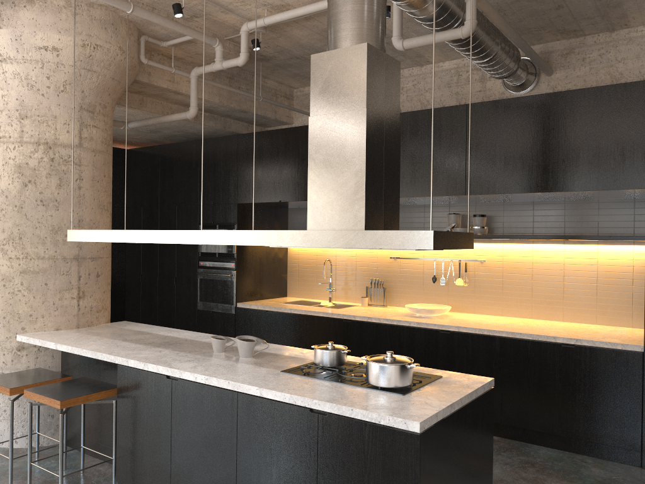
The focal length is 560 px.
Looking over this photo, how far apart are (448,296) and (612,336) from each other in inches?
73.8

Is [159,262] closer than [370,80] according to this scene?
No

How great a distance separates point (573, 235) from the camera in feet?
17.1

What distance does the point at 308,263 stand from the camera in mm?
7469

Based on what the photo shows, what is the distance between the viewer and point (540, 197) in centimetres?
530

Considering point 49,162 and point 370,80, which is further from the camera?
point 49,162

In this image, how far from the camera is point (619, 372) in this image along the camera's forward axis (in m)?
4.44

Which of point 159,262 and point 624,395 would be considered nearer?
point 624,395

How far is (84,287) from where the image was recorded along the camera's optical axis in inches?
190

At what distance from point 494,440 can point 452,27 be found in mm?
3465

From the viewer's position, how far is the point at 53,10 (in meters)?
4.42

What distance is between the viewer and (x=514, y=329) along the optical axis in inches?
199

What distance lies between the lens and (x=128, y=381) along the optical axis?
11.9 ft

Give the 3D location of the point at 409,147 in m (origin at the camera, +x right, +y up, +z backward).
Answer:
(0.85, 0.93, -5.51)

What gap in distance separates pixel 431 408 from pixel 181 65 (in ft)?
15.7

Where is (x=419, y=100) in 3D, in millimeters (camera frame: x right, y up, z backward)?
(1137, 1663, -6569)

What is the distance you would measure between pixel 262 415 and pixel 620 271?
4.01 meters

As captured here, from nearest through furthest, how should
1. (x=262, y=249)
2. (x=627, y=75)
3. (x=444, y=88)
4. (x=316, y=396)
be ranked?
(x=316, y=396) → (x=627, y=75) → (x=444, y=88) → (x=262, y=249)

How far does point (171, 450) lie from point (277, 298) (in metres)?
4.16

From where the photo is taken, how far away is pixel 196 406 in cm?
325

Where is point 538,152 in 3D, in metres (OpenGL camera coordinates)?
(1.86, 0.77, -4.80)

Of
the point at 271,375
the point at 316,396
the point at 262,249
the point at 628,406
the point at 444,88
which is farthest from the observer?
the point at 262,249

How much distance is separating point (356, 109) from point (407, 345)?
3.13 m
